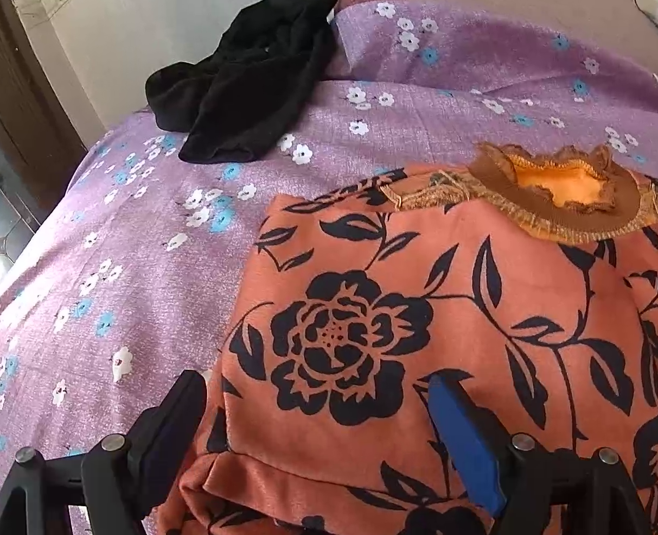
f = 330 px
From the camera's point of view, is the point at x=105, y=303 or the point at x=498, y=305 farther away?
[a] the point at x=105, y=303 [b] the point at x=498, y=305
a
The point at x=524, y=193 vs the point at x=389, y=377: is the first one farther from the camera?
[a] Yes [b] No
a
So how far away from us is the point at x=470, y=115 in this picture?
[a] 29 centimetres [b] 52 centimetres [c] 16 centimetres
a
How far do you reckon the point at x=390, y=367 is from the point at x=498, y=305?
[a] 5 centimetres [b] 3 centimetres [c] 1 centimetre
a
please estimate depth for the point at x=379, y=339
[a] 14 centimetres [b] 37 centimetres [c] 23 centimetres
a
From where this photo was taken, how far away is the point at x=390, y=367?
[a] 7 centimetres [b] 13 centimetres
b
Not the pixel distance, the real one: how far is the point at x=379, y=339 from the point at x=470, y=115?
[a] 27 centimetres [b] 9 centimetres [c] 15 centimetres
a
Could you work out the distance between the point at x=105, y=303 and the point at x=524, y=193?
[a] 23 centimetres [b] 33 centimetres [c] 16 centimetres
b
